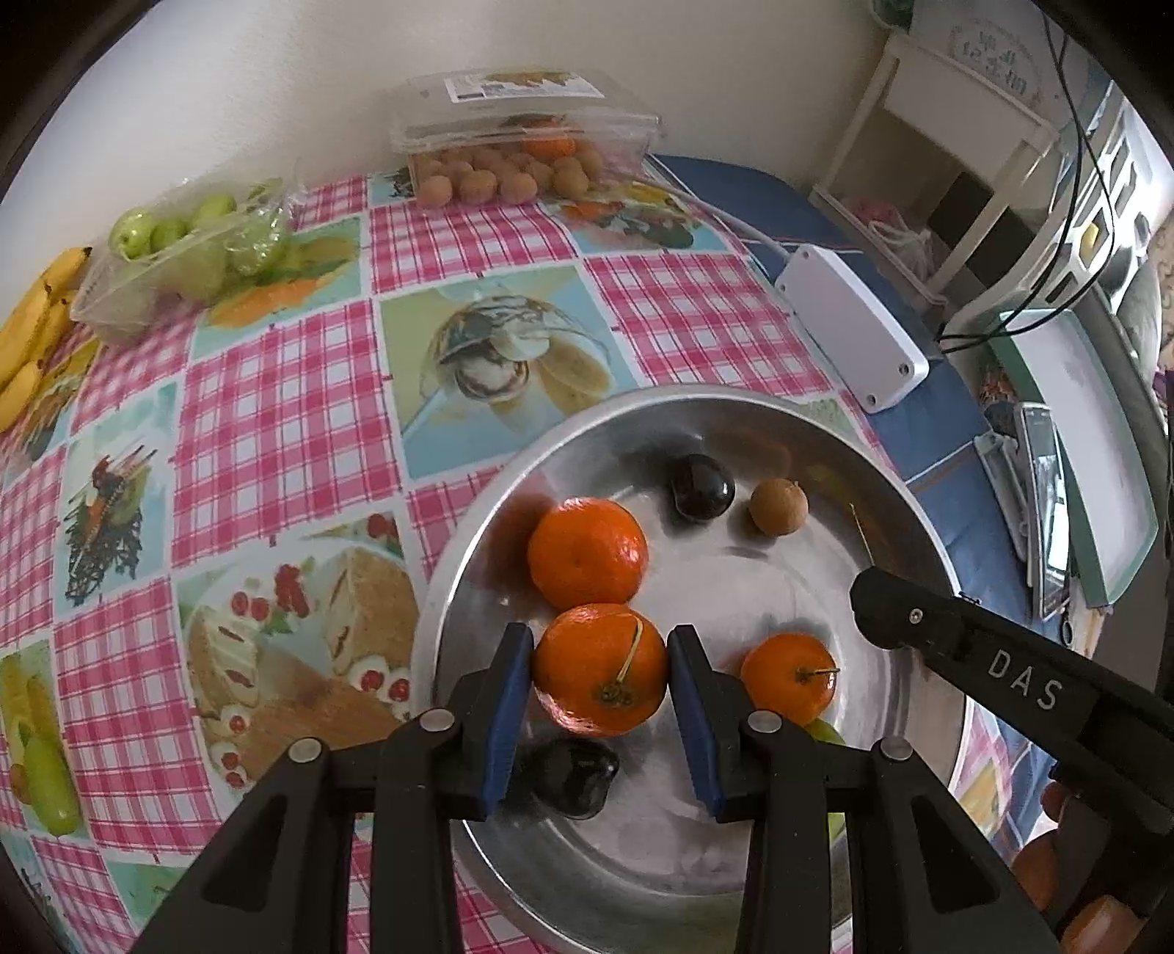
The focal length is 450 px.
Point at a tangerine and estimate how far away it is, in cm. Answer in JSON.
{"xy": [601, 660], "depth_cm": 10.6}
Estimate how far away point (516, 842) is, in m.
0.112
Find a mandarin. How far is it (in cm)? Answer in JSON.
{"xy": [789, 674], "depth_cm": 13.8}
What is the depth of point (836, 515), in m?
0.192
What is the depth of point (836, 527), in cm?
19.3
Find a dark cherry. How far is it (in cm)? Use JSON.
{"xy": [698, 481], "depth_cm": 17.1}
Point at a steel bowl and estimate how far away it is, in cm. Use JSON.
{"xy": [650, 875], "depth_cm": 12.6}
